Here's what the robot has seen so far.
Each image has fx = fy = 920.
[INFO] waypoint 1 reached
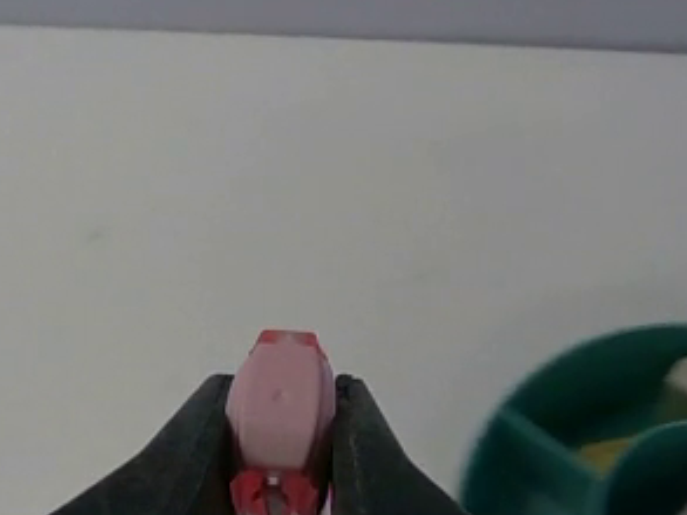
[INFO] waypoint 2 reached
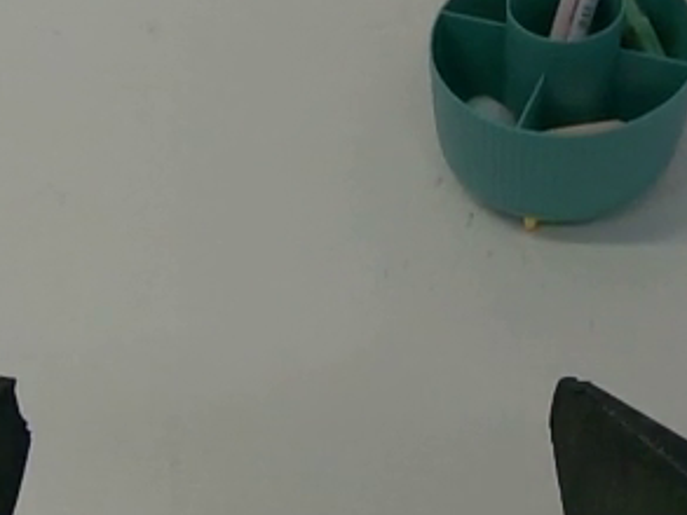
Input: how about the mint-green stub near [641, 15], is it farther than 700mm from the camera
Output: No
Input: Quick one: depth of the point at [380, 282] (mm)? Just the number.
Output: 551
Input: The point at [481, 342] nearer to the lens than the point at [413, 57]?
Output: Yes
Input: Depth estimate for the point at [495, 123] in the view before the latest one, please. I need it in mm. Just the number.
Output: 482
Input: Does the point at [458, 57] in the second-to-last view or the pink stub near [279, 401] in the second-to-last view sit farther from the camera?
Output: point at [458, 57] in the second-to-last view
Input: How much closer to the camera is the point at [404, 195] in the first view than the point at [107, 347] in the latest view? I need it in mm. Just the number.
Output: 79
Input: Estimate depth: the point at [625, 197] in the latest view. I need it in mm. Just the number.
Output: 525
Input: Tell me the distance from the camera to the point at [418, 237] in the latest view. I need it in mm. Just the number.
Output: 566
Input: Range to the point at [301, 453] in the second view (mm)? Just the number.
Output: 495
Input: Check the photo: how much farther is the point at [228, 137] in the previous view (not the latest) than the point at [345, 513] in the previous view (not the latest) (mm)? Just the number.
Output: 421
